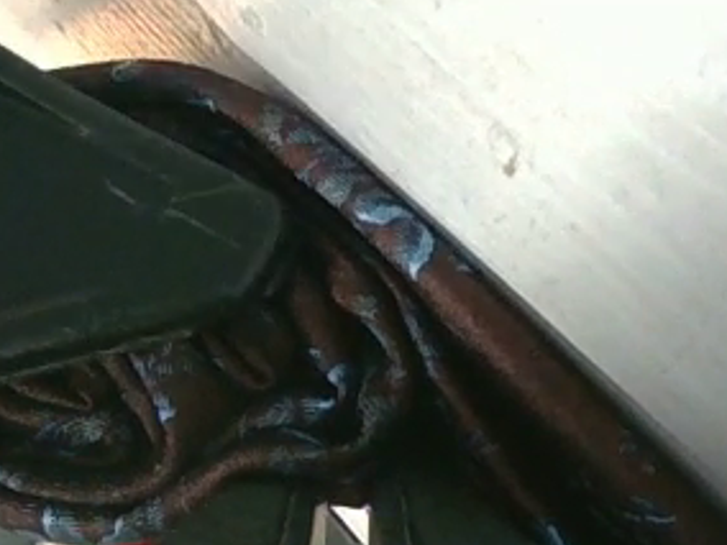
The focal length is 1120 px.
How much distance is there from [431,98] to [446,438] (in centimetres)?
4.1

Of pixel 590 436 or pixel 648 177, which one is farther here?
pixel 590 436

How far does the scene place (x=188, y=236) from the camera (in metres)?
0.112

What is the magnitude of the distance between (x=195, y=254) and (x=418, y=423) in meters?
0.028

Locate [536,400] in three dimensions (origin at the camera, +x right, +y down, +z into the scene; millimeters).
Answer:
(16, 12, 100)

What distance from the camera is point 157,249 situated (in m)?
0.112

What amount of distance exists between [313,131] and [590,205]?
0.043 metres

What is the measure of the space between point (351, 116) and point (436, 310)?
0.020 meters

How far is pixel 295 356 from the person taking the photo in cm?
12.1

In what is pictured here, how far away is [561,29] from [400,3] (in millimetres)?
19

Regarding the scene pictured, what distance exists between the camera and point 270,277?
0.114 m

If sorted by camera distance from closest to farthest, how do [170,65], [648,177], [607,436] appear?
[648,177] < [607,436] < [170,65]

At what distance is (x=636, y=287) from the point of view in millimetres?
82

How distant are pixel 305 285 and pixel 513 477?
0.098 feet

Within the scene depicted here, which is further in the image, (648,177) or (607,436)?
(607,436)

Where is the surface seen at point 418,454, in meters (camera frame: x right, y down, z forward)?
(0.006, 0.019, 0.116)

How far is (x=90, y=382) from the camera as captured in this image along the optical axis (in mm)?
139

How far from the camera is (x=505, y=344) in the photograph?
0.102 m

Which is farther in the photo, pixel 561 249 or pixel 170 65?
pixel 170 65

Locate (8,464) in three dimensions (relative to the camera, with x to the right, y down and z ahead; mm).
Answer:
(-44, 24, 138)

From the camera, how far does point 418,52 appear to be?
0.286 ft

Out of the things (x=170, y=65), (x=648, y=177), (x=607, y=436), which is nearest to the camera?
(x=648, y=177)

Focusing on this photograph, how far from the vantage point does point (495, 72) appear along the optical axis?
7.9cm
